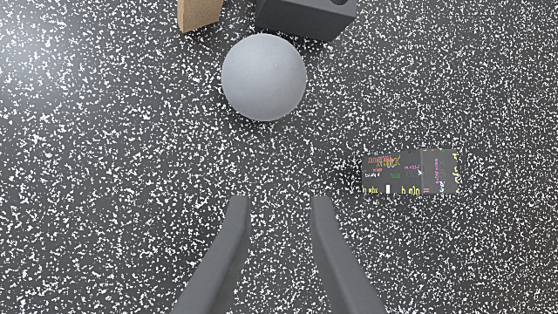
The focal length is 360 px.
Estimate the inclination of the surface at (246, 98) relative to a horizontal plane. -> About 56 deg.
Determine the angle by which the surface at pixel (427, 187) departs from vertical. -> About 88 deg.
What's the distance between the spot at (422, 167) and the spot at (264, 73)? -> About 4.3 inches.
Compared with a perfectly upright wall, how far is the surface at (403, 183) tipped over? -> About 0 deg.
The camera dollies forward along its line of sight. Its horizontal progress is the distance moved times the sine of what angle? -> About 16 deg.
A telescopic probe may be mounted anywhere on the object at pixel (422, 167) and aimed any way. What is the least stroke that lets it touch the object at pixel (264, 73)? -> About 2.8 inches.
